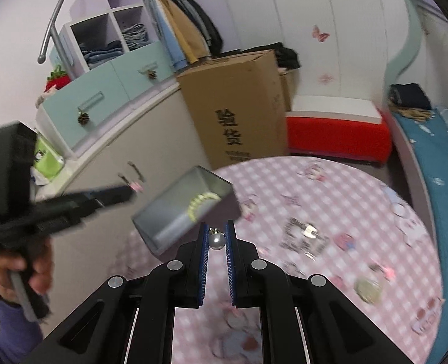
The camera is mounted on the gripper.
further back: point column 358, row 267 or the silver pearl earring located at column 217, row 241: point column 358, row 267
further back: point column 106, row 151 or point column 207, row 140: point column 207, row 140
further back: point column 214, row 216 or point column 133, row 231: point column 133, row 231
